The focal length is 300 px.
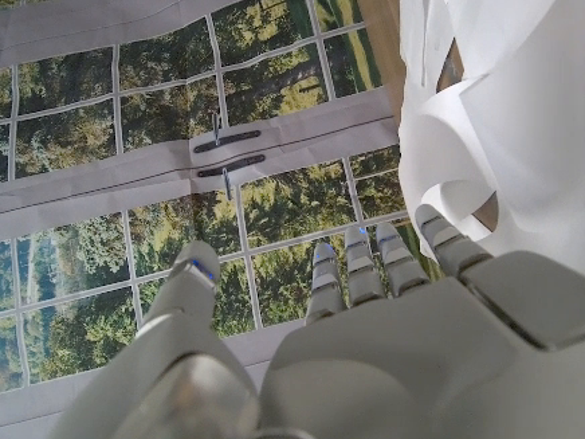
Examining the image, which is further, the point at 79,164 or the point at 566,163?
the point at 79,164

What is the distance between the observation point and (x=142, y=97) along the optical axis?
60.9 centimetres

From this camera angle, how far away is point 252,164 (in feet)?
1.772

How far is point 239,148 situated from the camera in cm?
55.0

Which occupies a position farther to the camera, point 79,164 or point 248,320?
point 79,164

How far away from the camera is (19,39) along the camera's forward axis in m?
0.691

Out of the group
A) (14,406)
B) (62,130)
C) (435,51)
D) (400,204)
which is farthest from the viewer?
(62,130)

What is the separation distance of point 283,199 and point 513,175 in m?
0.404

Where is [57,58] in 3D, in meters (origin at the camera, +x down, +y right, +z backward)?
(-0.295, -0.463, -0.662)

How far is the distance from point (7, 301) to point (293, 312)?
485mm

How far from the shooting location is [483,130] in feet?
0.410

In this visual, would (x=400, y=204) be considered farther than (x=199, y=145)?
No

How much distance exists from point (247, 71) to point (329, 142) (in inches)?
8.17

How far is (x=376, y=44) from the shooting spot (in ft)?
1.608

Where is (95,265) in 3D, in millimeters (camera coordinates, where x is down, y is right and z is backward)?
(72, -329, -552)

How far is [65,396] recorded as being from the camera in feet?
1.736

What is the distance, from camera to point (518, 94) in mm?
105

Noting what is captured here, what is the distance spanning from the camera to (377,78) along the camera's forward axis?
0.523 m

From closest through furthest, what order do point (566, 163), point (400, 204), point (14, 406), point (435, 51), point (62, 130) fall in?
point (566, 163)
point (435, 51)
point (400, 204)
point (14, 406)
point (62, 130)

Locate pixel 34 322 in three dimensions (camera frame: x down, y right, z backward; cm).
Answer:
(15.9, -42.5, -55.1)

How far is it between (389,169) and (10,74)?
76.2 centimetres

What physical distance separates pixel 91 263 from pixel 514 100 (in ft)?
2.050

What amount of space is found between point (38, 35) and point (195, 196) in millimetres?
489
